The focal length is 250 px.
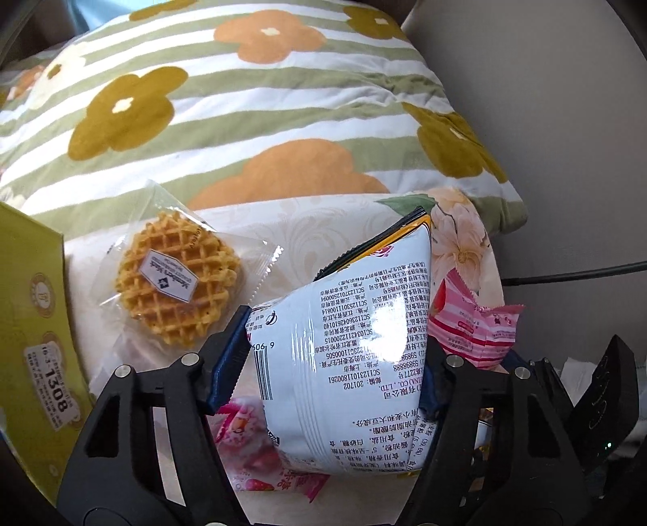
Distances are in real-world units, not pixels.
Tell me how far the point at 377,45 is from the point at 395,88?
19.3 cm

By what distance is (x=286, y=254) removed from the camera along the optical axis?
180mm

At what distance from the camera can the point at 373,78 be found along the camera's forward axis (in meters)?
0.49

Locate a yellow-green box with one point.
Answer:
(32, 324)

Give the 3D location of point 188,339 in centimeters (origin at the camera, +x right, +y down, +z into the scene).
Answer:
(-8.6, 5.8, 13.4)

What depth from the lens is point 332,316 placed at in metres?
0.08

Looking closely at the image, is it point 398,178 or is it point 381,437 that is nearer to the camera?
point 381,437

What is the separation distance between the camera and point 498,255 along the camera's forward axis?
62.0cm

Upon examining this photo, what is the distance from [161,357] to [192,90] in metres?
0.49

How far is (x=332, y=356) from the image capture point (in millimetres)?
76

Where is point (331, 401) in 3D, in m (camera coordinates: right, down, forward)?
(0.003, 0.051, 0.071)

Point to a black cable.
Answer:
(566, 275)

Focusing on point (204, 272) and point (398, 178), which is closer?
point (204, 272)

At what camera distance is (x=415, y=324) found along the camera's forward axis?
7.0 cm

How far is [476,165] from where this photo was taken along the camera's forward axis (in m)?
0.41

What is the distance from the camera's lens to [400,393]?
0.07 metres

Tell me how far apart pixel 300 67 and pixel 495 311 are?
1.876ft

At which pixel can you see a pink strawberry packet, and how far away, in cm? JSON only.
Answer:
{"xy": [250, 445], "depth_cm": 11.6}

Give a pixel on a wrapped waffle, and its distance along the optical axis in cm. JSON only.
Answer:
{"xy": [176, 283], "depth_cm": 13.3}

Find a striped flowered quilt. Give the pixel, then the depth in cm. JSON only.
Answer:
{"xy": [242, 121], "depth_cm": 38.4}

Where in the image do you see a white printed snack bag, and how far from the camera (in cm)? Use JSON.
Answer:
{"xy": [343, 344], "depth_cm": 7.6}

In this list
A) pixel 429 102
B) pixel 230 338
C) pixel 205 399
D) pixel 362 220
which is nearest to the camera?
pixel 205 399

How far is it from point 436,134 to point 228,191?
40.4 centimetres
